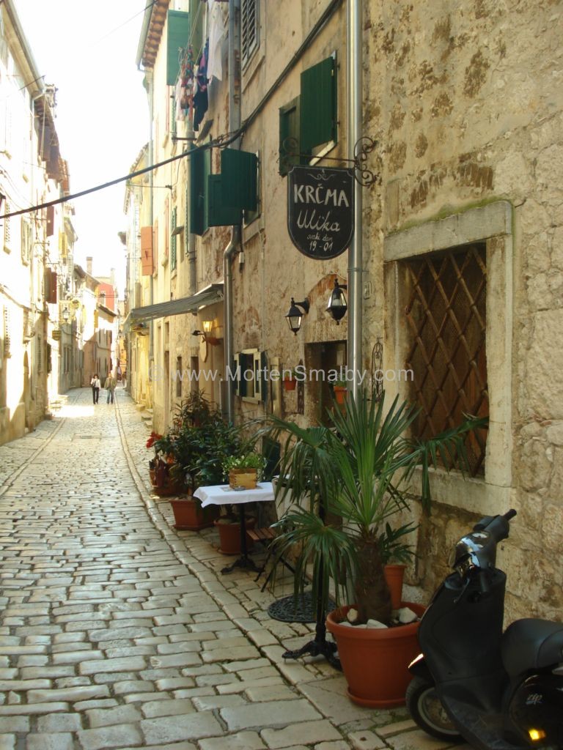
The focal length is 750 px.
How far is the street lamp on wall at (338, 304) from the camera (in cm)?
634.4
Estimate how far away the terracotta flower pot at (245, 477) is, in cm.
747.3
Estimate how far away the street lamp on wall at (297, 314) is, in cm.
765.2
